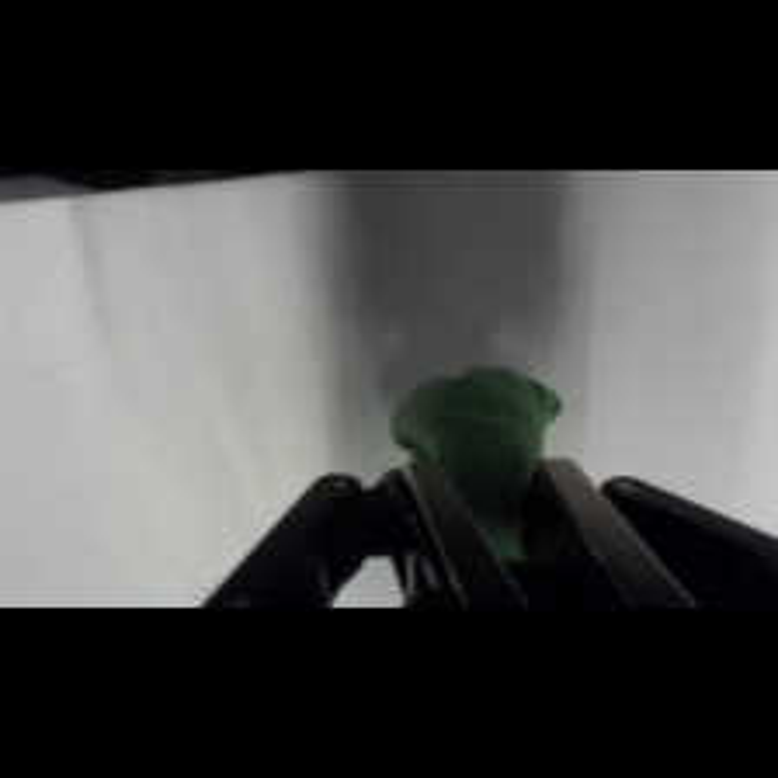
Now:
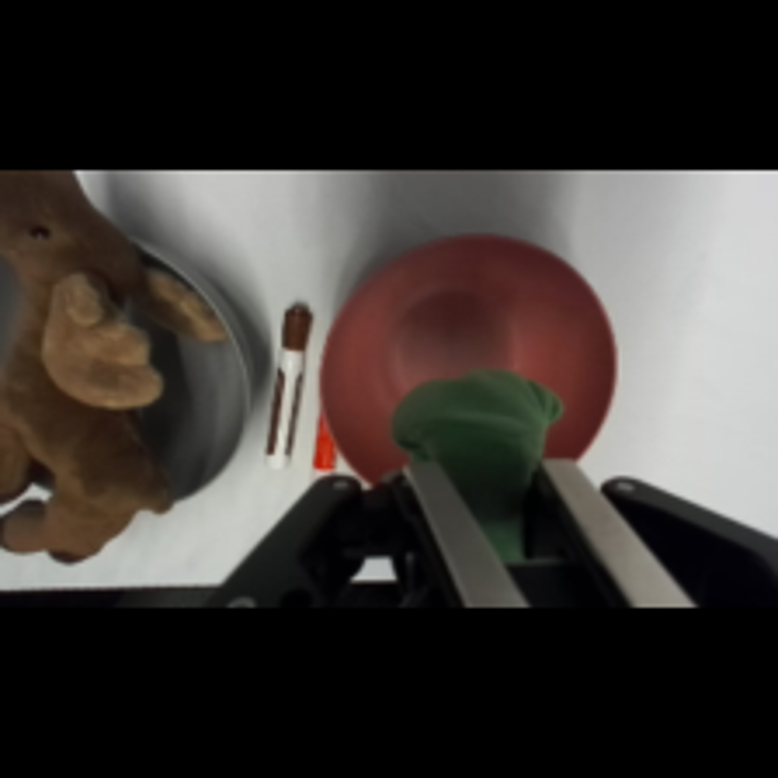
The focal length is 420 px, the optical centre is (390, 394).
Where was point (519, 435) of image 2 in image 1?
on the gripper
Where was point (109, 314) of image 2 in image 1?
out of view
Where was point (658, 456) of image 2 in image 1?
out of view
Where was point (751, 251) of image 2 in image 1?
out of view
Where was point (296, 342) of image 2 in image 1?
out of view
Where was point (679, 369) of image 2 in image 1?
out of view
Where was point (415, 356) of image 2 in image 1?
out of view
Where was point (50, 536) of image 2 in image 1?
out of view
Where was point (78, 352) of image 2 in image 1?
out of view
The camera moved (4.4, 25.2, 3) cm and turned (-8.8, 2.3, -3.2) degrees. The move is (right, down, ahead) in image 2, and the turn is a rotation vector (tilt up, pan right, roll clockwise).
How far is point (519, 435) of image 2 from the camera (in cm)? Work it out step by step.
Same point in image 1: it moves with the camera, so can't triangulate
Depth ≈ 12.7 cm
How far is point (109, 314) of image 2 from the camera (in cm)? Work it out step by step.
Same point in image 1: out of view, so can't triangulate
Depth ≈ 18.5 cm
